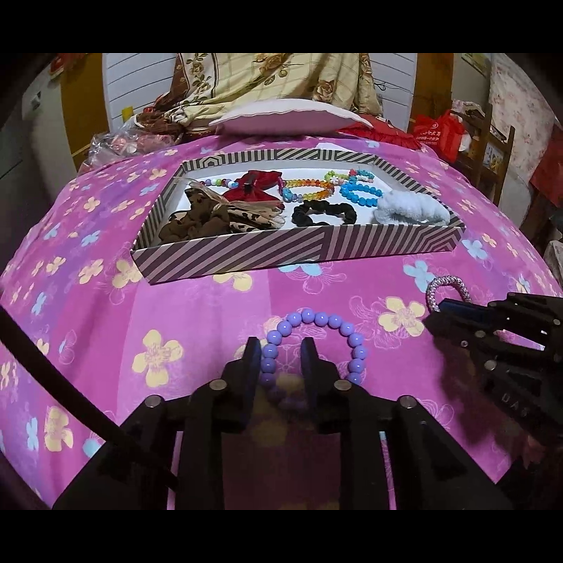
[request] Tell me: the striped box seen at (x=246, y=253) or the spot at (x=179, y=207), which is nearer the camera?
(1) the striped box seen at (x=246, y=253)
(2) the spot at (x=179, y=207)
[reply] 1
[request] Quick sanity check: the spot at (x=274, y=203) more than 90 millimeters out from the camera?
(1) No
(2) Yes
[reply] 2
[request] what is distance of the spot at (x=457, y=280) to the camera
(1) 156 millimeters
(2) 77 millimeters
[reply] 1
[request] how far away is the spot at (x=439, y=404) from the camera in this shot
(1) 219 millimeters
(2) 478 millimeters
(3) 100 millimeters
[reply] 3
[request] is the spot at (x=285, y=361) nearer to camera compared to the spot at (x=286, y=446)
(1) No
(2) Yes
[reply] 1
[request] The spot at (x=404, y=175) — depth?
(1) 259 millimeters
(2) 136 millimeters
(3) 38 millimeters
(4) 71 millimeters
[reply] 1
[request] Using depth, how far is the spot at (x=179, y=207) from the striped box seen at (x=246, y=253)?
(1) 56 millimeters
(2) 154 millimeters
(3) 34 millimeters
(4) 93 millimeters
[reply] 2
